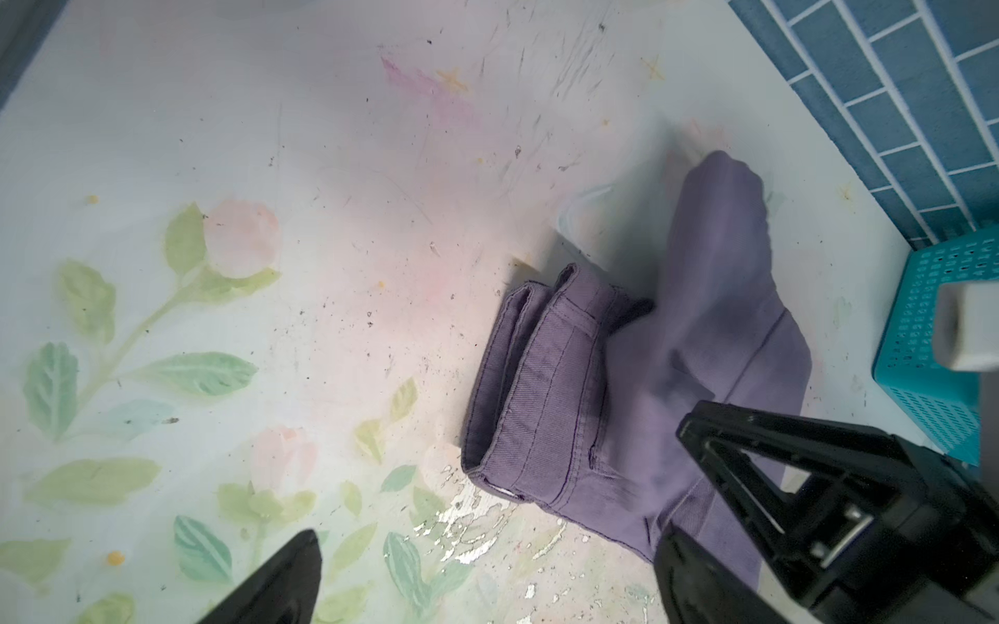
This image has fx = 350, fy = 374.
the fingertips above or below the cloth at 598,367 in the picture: Below.
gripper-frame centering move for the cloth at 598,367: 9 cm to the right and 6 cm down.
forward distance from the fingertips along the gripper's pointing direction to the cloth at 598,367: 17 cm.
